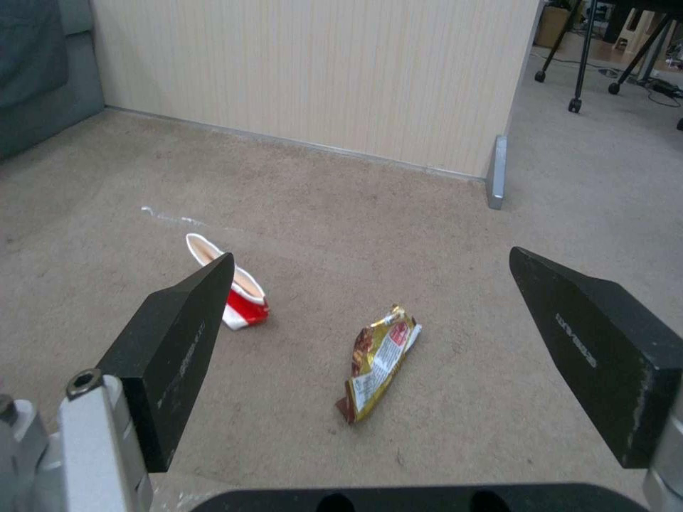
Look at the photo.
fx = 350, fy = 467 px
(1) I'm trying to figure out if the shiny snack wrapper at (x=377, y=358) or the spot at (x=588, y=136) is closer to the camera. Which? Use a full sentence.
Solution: When the shiny snack wrapper at (x=377, y=358) and the spot at (x=588, y=136) are compared by distance to the camera, the closer is the shiny snack wrapper at (x=377, y=358).
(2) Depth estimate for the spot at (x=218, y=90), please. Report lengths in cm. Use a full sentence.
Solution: Along the camera's viewing axis, the spot at (x=218, y=90) is 108.5 cm out.
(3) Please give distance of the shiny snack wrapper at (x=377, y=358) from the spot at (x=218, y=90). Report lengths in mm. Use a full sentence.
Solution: Between the shiny snack wrapper at (x=377, y=358) and the spot at (x=218, y=90), the distance is 876 mm.
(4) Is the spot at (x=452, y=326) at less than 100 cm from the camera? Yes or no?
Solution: Yes
